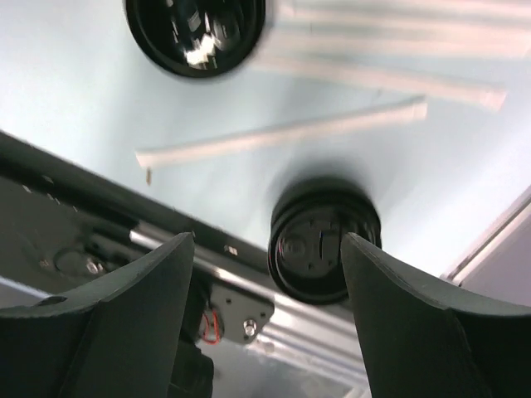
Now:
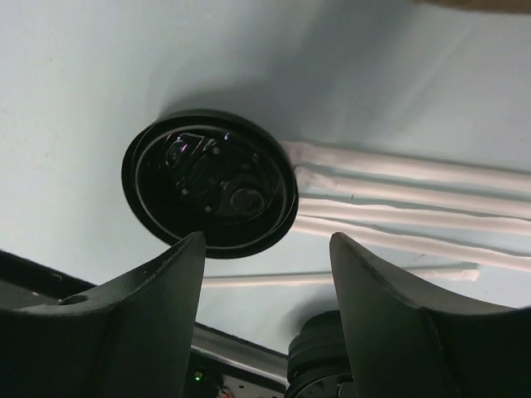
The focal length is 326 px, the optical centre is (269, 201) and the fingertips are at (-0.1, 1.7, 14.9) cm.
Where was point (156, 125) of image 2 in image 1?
out of view
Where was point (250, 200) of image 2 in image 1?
[228, 30]
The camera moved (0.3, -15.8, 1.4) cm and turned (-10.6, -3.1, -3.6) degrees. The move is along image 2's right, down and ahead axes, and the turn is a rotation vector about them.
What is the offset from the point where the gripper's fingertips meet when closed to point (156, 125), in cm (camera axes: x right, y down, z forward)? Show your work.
In image 1: out of view, so can't triangulate
Estimated depth ≈ 14.9 cm
Right of the camera = (x − centre x) × depth / focal length = (156 − 269) × 14.9 / 326 = -5.2 cm
Down from the camera = (y − centre y) × depth / focal length = (125 − 201) × 14.9 / 326 = -3.5 cm
Offset = (right, down, depth) − fingertips = (-5.2, -3.5, 14.9) − (-0.1, 1.7, 14.9) = (-5.1, -5.2, 0.0) cm
Is that point where the fingertips would close? no
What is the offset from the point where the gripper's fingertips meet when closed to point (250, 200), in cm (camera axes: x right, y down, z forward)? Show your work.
In image 1: (228, 30)
Lens distortion: small
Corrected for the turn = (228, 30) rotated by (10.6, 3.1, 3.6) degrees = (256, -57)
Parallax in y = -57 − 200 = -257 px
Pixels from centre = -57 − 201 = -258 px
Depth = (focal length × move down − pixels from centre × move ahead) / parallax = (326 × (-15.8) − (-258) × 1.4) / (-257) = (-5150.8 − (-361.2)) / (-257) = -4789.6 / (-257) = 18.6 cm
Right of the camera = (x − centre x) × depth / focal length = (250 − 269) × 18.6 / 326 = -1.1 cm
Down from the camera = (y − centre y) × depth / focal length = (200 − 201) × 18.6 / 326 = -0.1 cm
Offset = (right, down, depth) − fingertips = (-1.1, -0.1, 18.6) − (-0.1, 1.7, 14.9) = (-1.0, -1.8, 3.7) cm
Is that point where the fingertips would close? no
